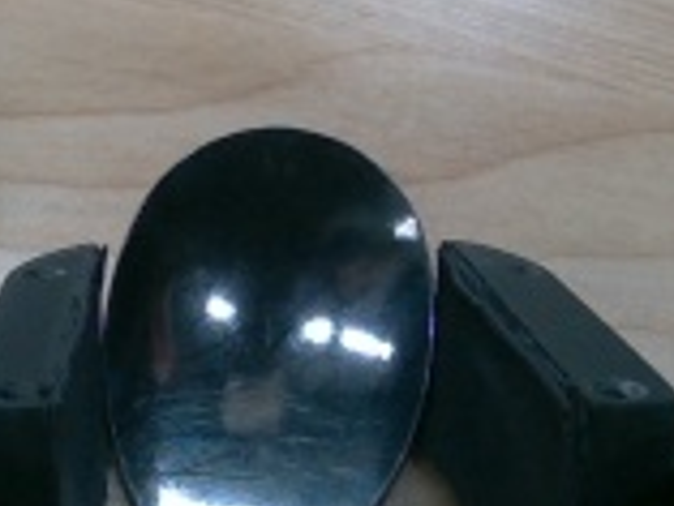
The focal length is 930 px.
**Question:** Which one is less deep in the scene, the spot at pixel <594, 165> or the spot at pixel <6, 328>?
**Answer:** the spot at pixel <6, 328>

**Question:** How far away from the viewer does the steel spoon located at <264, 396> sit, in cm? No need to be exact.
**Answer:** approx. 9 centimeters

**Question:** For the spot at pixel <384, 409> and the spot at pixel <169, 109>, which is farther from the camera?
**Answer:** the spot at pixel <169, 109>

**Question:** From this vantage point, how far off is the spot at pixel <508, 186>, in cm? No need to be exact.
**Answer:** approx. 13 centimeters

